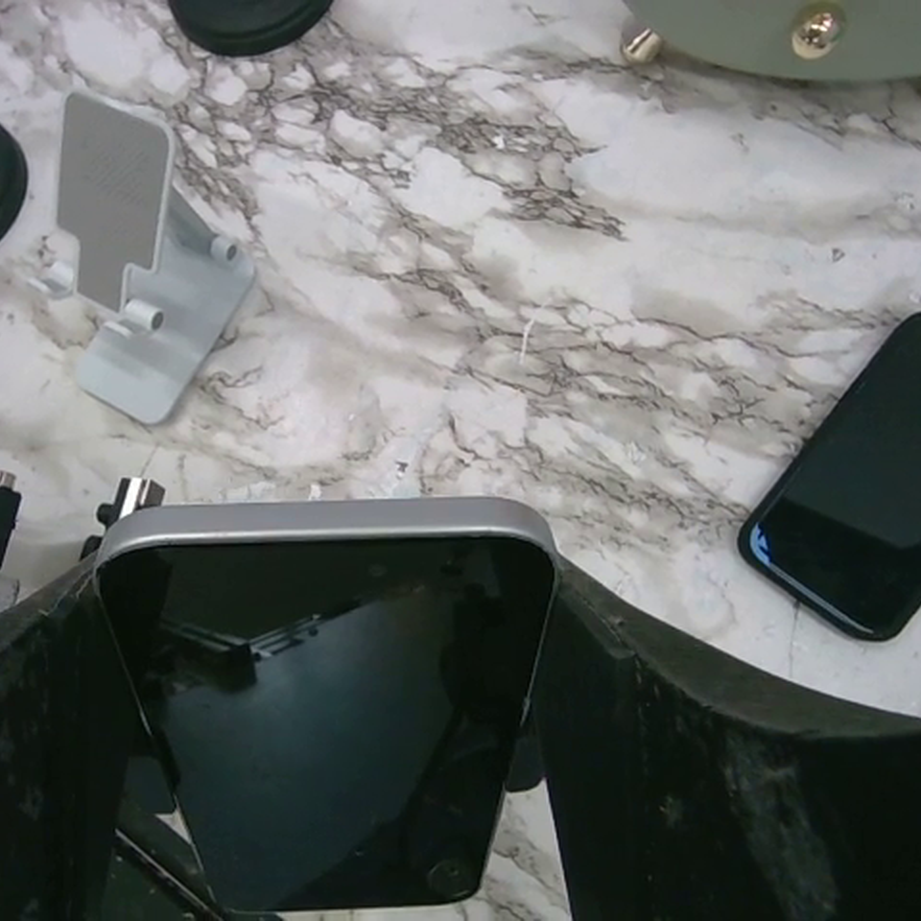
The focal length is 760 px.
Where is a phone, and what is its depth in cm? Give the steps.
Position in the image: (332, 676)
Edge pixels: (144, 712), (526, 701)
Apparent size = √((526 - 144)² + (712 - 701)²) = 382 px
Actual size ≈ 6.8 cm
Depth = focal length × actual size / apparent size = 760 × 6.8 / 382 = 13.5 cm
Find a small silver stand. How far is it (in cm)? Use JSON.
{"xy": [154, 267], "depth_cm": 34.3}
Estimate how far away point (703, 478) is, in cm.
36.0
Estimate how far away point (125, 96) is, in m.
0.475
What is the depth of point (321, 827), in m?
0.165
